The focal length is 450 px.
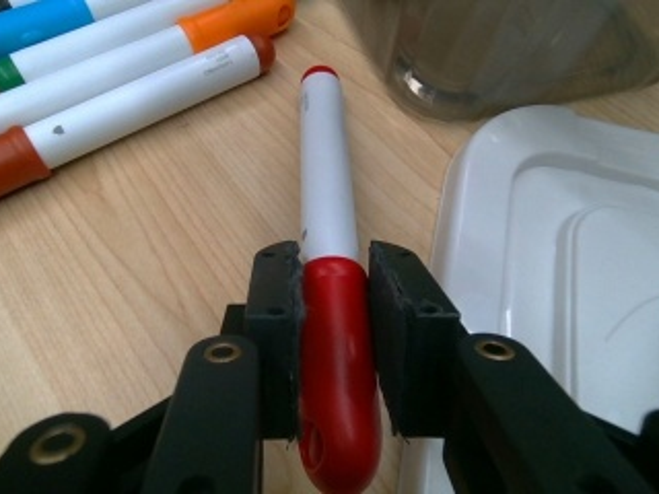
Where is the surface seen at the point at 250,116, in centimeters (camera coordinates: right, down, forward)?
(-2.9, -4.8, 16.1)

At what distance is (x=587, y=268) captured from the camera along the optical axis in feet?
0.452

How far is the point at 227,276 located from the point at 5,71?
10.4 cm

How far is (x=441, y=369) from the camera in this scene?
0.242 ft

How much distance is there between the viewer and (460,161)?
15.1cm

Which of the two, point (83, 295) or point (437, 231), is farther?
point (437, 231)

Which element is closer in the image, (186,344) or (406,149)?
(186,344)

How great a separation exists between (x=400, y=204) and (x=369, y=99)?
0.047 m

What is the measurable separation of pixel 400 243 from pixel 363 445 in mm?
79

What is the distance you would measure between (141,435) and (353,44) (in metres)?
0.169

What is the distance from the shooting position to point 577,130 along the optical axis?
0.160 metres

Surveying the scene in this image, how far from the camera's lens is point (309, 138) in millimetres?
134

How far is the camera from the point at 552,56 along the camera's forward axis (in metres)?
0.142

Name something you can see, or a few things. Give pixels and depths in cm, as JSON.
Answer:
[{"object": "red marker", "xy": [328, 194], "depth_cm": 11.1}]

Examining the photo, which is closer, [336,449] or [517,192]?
[336,449]

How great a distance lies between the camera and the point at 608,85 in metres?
0.171

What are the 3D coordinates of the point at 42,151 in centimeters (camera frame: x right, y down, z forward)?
(-8.8, -2.9, 13.0)

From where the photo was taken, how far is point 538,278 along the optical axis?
0.139 metres
